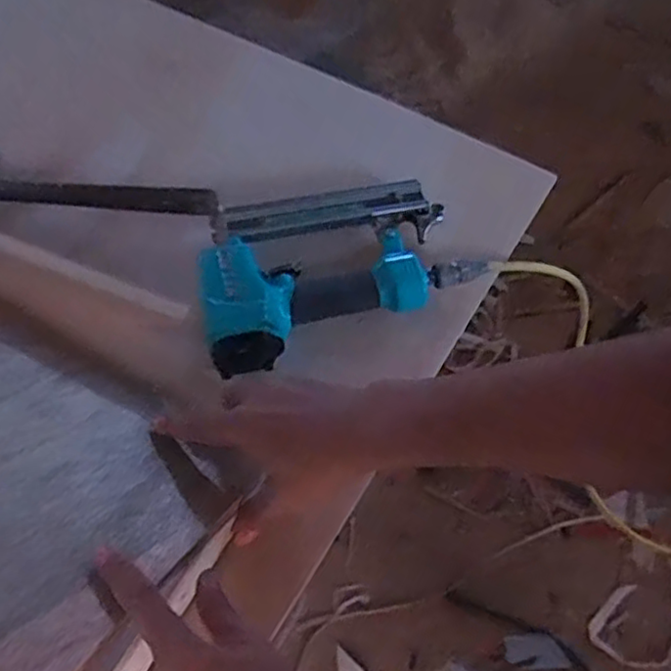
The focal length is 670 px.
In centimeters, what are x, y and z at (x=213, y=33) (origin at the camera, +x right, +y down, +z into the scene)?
(-13.8, -34.3, 76.6)

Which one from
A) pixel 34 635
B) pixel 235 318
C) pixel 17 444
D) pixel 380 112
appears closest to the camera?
pixel 34 635

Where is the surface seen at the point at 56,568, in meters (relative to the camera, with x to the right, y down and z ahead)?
(-0.167, 0.139, 0.403)

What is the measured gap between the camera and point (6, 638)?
1.202 feet

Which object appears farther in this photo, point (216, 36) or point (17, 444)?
point (216, 36)

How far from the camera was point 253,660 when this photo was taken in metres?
0.401

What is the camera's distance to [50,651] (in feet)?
1.204

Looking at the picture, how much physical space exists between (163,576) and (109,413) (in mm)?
153

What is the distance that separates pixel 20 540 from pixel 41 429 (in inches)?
3.86

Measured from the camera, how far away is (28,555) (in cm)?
40.6

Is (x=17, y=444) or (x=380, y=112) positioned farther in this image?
(x=380, y=112)

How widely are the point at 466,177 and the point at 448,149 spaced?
3.8 cm

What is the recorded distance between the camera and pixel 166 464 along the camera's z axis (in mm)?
501

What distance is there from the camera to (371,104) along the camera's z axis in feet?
2.404

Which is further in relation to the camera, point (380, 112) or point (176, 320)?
point (380, 112)

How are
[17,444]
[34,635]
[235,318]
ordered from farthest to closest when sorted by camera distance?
[235,318] > [17,444] > [34,635]

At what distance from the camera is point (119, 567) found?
398 millimetres

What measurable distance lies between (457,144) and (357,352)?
277mm

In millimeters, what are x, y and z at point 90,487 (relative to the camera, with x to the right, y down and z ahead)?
(-168, 104, 462)

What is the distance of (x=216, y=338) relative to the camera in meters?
0.546

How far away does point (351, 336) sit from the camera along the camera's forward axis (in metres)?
0.587

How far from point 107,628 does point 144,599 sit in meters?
0.024

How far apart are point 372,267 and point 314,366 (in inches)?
4.08
